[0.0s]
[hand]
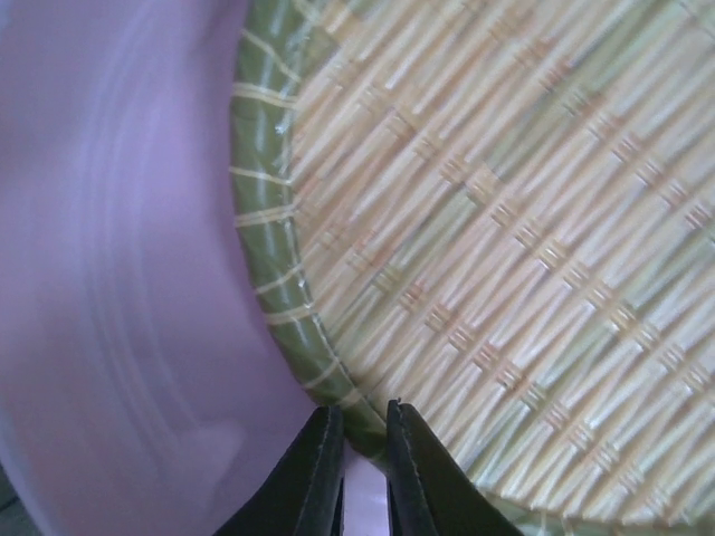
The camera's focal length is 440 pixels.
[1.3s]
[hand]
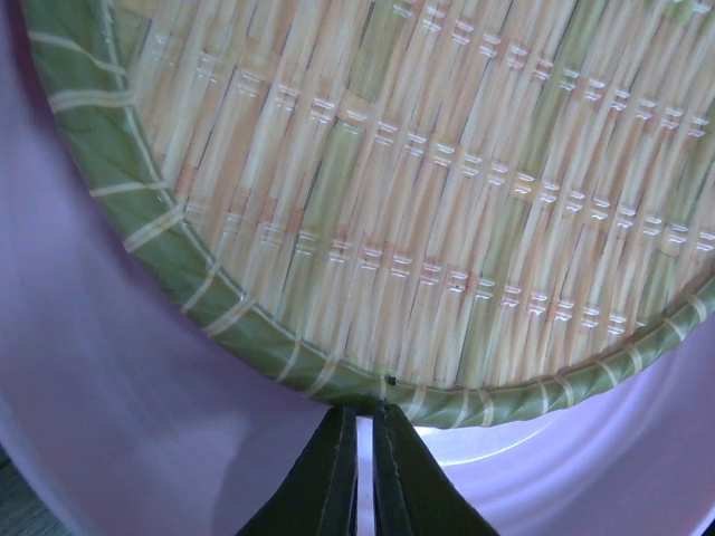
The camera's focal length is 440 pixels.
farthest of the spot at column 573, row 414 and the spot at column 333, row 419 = spot at column 573, row 414
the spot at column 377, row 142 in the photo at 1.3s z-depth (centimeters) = 9.1
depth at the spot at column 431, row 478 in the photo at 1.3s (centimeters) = 6.1
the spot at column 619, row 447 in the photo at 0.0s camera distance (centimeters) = 10.2
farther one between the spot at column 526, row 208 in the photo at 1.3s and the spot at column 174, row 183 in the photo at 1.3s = spot at column 526, row 208 in the photo at 1.3s
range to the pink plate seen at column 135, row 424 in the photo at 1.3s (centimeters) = 8.1
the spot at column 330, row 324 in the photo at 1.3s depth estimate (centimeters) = 8.9
